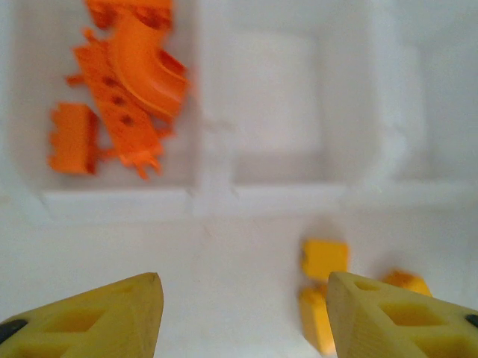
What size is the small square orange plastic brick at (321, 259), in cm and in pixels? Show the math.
Real size: about 3.6 cm
Edges: (303, 258), (347, 262)
Size in pixels = sqrt((347 - 303)^2 + (262 - 258)^2) = 44 px
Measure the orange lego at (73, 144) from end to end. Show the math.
Real size: about 4.7 cm
Edges: (73, 173), (75, 103)
Size in pixels = sqrt((75 - 73)^2 + (173 - 103)^2) = 70 px
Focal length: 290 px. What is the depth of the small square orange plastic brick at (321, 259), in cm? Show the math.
Depth = focal length * real size / size in pixels = 290 * 3.6 / 44 = 23.7 cm
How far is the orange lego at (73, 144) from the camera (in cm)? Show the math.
Depth = focal length * real size / size in pixels = 290 * 4.7 / 70 = 19.5 cm
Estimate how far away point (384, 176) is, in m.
0.211
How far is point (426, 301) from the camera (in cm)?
7.0
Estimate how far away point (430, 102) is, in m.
0.292
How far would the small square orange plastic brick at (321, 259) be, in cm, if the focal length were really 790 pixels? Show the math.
Depth = focal length * real size / size in pixels = 790 * 3.6 / 44 = 64.6 cm
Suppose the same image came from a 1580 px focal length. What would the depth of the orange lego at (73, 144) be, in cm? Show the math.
Depth = focal length * real size / size in pixels = 1580 * 4.7 / 70 = 106.1 cm
